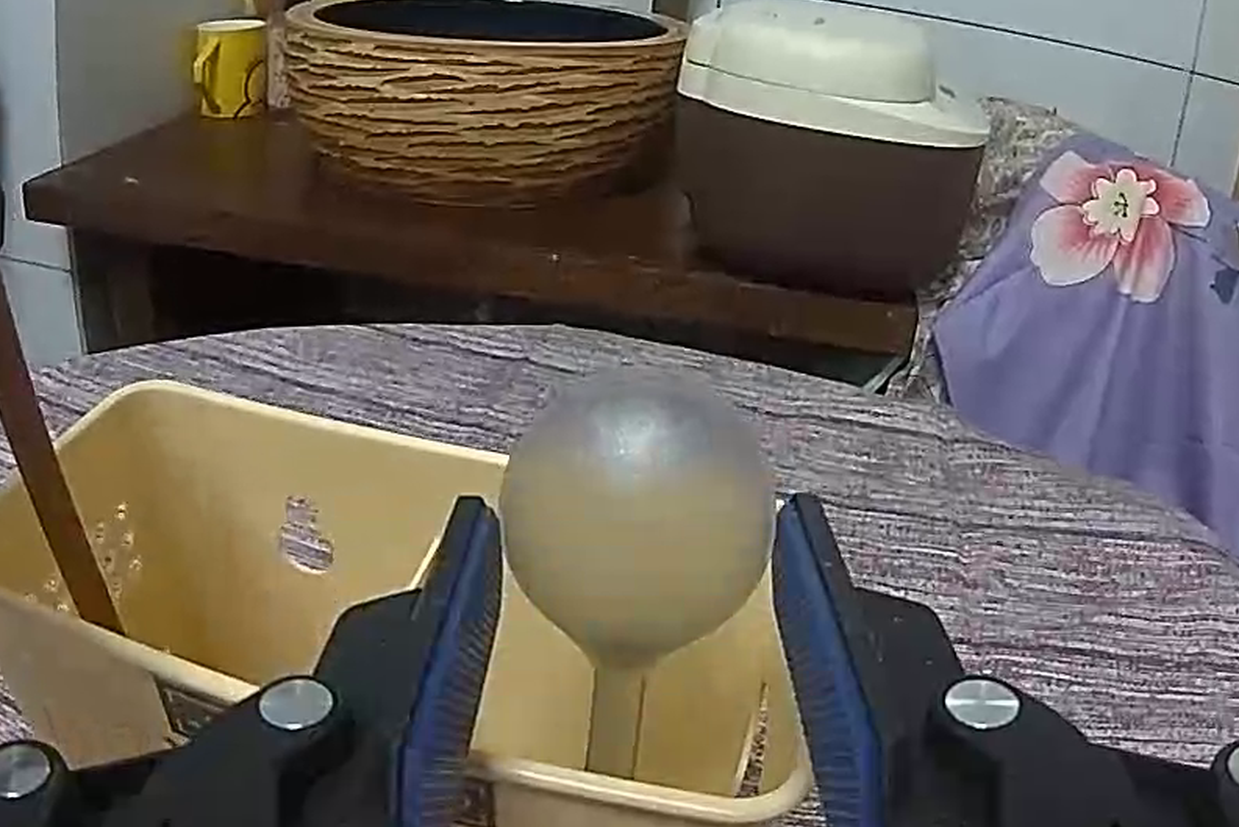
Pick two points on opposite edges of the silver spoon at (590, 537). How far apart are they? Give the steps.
Physical span ≈ 3.4 cm
Endpoints: (505, 479), (721, 626)
Span in pixels = √((721 - 505)² + (626 - 479)²) = 261 px
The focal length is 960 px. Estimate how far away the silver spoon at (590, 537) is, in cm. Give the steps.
Depth = focal length · physical span / span in pixels = 960 · 3.4 / 261 = 12.5 cm
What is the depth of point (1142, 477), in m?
0.62
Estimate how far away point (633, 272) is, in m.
0.69
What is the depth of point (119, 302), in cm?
80.3
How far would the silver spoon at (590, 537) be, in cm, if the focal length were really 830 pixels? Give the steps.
Depth = focal length · physical span / span in pixels = 830 · 3.4 / 261 = 10.8 cm
